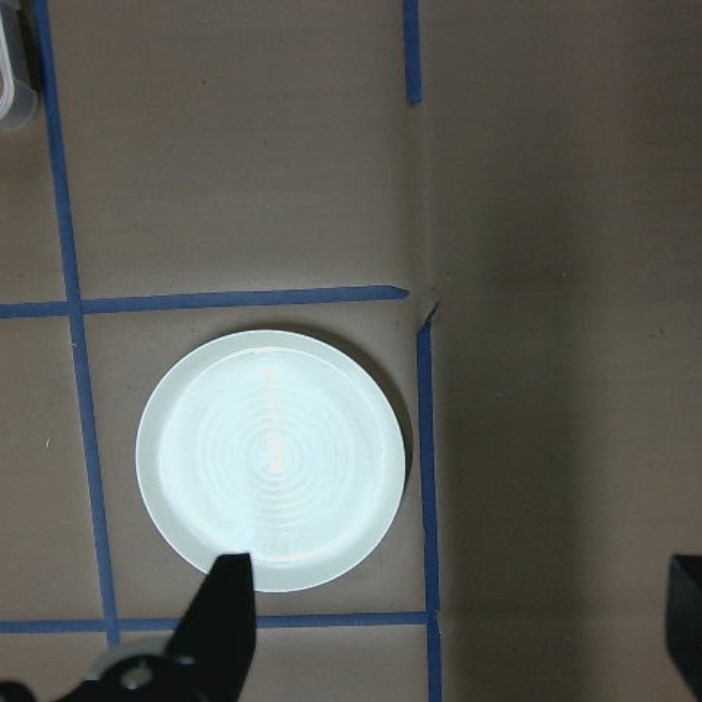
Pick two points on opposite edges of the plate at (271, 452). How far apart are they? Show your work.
Physical span: about 18.4 cm
Edge pixels: (142, 416), (399, 501)
Span in the image = sqrt((399 - 142)^2 + (501 - 416)^2) = 271 px
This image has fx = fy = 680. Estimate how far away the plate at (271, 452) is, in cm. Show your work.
Depth = focal length * physical span / span in the image = 680 * 18.4 / 271 = 46.2 cm
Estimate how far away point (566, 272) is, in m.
0.445
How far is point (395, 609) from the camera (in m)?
0.487
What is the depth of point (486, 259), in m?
0.446
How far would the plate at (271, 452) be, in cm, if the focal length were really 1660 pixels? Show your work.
Depth = focal length * physical span / span in the image = 1660 * 18.4 / 271 = 112.7 cm
